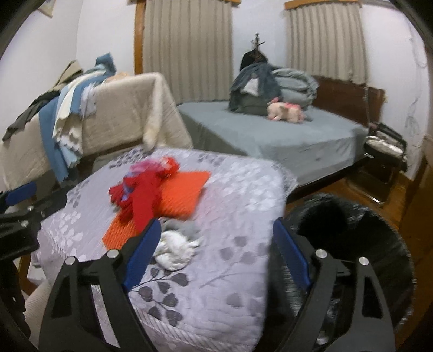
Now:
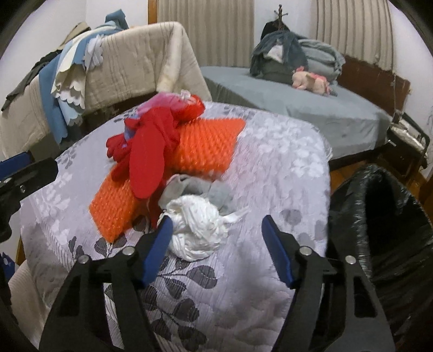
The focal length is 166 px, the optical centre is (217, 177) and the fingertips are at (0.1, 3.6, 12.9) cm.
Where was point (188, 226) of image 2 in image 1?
[169, 248]
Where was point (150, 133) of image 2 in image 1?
[143, 192]
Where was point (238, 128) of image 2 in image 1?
[204, 179]
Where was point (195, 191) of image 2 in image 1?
[173, 227]
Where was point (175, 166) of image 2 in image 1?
[159, 213]
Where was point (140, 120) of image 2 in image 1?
[136, 181]
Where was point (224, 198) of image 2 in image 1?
[191, 231]
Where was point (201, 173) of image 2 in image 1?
[177, 216]
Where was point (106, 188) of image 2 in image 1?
[115, 227]
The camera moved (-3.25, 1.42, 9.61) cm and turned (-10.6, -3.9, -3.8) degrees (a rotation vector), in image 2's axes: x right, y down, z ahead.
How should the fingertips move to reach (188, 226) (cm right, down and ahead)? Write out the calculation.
Same point in image 1: (169, 248)
Lens distortion: too large to triangulate
Depth ≈ 11.8 cm
Right of the camera = (x − centre x) × depth / focal length = (188 − 217) × 11.8 / 166 = -2.1 cm
Down from the camera = (y − centre y) × depth / focal length = (226 − 177) × 11.8 / 166 = 3.5 cm
From the fingertips = (right, down, depth) − fingertips = (-2.1, 3.5, 11.8) − (0.1, 3.6, 12.9) = (-2.2, -0.1, -1.1) cm
Would closing now pinch that exact spot? maybe
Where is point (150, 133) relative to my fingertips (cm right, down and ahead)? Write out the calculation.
Same point in image 1: (143, 192)
Lens distortion: too large to triangulate
Depth ≈ 14.0 cm
Right of the camera ≈ -6.1 cm
Down from the camera ≈ -4.0 cm
From the fingertips = (right, down, depth) − fingertips = (-6.1, -4.0, 14.0) − (0.1, 3.6, 12.9) = (-6.2, -7.6, 1.1) cm
Would closing now pinch that exact spot? no
